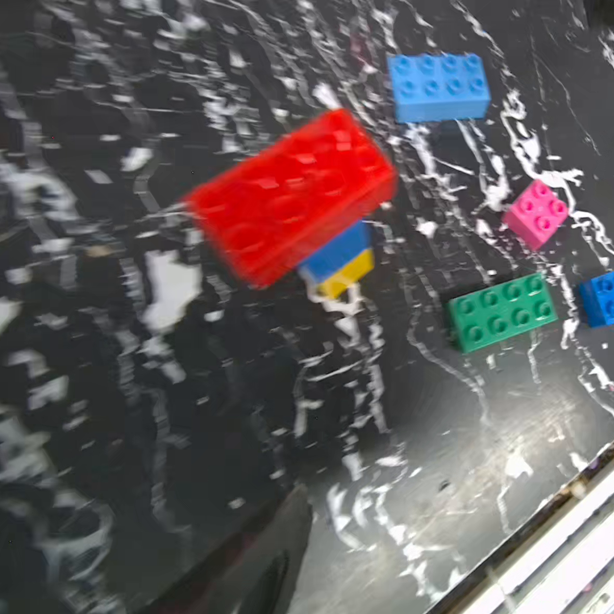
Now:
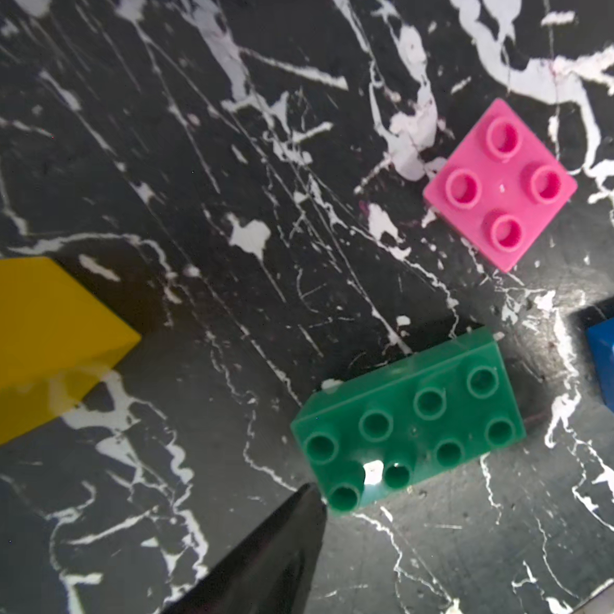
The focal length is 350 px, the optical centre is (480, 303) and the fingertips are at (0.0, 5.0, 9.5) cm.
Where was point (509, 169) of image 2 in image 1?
[544, 201]
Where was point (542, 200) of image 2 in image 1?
[557, 213]
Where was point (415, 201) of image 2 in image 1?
[498, 220]
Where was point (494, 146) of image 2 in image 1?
[538, 192]
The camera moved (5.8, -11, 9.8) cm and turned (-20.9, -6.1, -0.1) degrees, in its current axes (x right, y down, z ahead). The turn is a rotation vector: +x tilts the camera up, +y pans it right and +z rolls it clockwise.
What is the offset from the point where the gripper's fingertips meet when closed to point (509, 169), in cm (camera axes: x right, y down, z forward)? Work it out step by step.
Same point in image 1: (544, 201)
Lens distortion: small
Without the rotation = (544, 201) rotated by (20.9, 6.1, 0.1) degrees = (602, 32)
Disparity in y = 32 - 169 = -137 px
Pixels from centre = 32 - 303 = -271 px
Depth = (focal length * move down - pixels from centre * move ahead) / disparity = (350 * (-11) - (-271) * 9.8) / (-137) = (-3850 - (-2655.8)) / (-137) = -1194.2 / (-137) = 8.7 cm
Right of the camera ≈ 0.7 cm
Down from the camera ≈ -3.1 cm
Offset = (right, down, depth) - fingertips = (0.7, -3.1, 8.7) - (0.0, 5.0, 9.5) = (0.7, -8.1, -0.8) cm
Is that point where the fingertips would close? no
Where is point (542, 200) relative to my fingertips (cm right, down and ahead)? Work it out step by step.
Same point in image 1: (557, 213)
Lens distortion: small
Without the rotation = (557, 213) rotated by (20.9, 6.1, 0.1) degrees = (617, 49)
Disparity in y = 49 - 200 = -151 px
Pixels from centre = 49 - 303 = -254 px
Depth = (focal length * move down - pixels from centre * move ahead) / disparity = (350 * (-11) - (-254) * 9.8) / (-151) = (-3850 - (-2489.2)) / (-151) = -1360.8 / (-151) = 9.0 cm
Right of the camera ≈ 1.6 cm
Down from the camera ≈ -2.5 cm
Offset = (right, down, depth) - fingertips = (1.6, -2.5, 9.0) - (0.0, 5.0, 9.5) = (1.6, -7.5, -0.5) cm
Is that point where the fingertips would close? no
